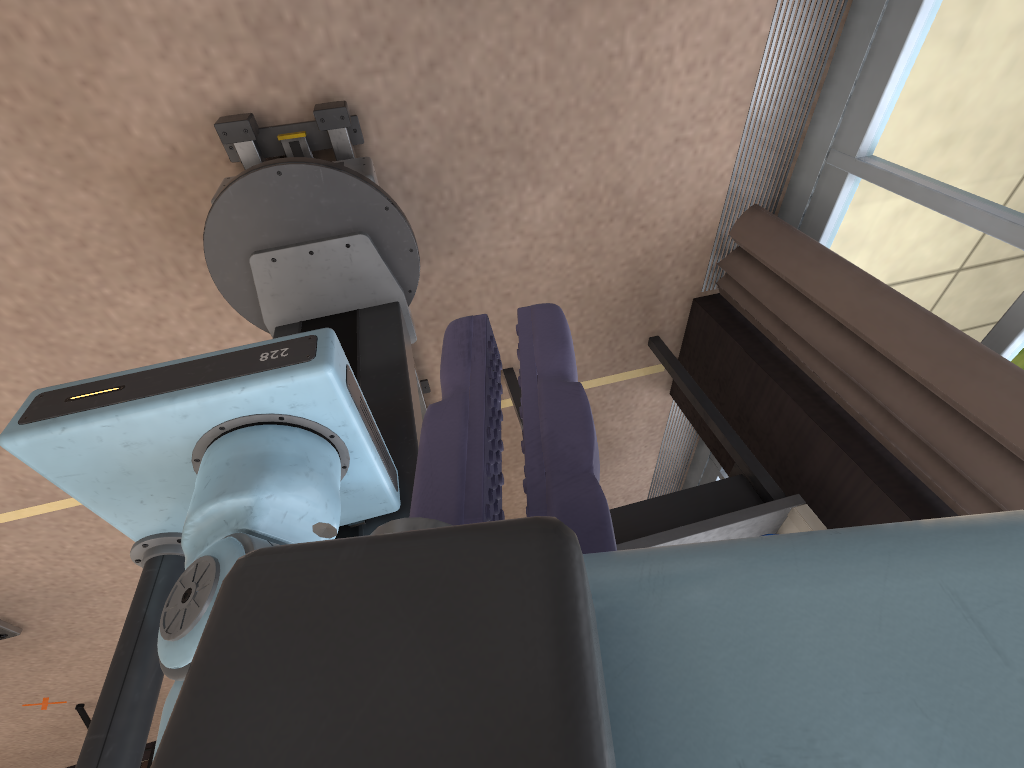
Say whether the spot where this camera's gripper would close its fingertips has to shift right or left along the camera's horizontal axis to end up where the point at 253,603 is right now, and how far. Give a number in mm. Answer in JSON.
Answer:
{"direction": "left", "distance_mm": 17}

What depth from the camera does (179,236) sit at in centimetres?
112.1

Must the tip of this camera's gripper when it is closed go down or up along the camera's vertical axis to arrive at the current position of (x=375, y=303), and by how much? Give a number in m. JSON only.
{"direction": "up", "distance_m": 0.177}

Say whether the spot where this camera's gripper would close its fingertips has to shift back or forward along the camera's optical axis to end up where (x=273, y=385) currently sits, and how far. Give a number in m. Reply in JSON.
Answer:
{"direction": "forward", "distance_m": 0.355}

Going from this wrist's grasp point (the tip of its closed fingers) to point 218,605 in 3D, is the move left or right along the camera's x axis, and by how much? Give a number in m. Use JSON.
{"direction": "left", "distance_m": 0.020}

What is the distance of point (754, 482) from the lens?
130.2 cm

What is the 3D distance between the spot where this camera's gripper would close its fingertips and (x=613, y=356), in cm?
171.2

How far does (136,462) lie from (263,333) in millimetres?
943

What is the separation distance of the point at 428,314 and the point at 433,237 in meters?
0.26

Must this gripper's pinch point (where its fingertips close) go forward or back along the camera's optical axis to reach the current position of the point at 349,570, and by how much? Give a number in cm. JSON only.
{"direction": "back", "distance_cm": 8.1}

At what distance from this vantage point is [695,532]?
116.2cm

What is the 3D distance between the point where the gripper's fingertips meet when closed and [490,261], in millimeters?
1307

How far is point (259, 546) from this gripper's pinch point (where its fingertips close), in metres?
0.40

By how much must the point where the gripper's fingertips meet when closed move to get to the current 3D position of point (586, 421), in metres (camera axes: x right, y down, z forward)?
(0.018, 0.019, -0.034)

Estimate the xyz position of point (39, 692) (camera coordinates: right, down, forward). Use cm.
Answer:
(-249.1, 162.6, 241.2)

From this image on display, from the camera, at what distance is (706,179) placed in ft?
4.49

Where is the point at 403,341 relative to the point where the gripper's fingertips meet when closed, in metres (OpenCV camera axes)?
(-0.228, -0.078, 0.859)

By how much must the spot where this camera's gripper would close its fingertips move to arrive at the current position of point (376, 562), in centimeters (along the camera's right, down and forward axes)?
(-0.7, 2.7, -8.1)

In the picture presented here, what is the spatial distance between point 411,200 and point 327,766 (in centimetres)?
129.9

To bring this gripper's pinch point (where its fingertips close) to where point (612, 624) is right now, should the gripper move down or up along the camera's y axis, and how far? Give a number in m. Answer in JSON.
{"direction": "down", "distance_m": 0.039}
